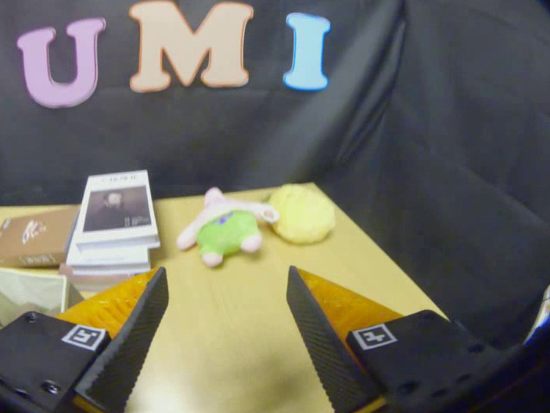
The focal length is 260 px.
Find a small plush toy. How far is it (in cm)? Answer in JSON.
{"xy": [224, 231], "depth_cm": 50.0}
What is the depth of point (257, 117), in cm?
86.7
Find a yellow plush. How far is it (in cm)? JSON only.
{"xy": [304, 223], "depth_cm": 55.2}
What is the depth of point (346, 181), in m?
1.065
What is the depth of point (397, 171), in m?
0.937
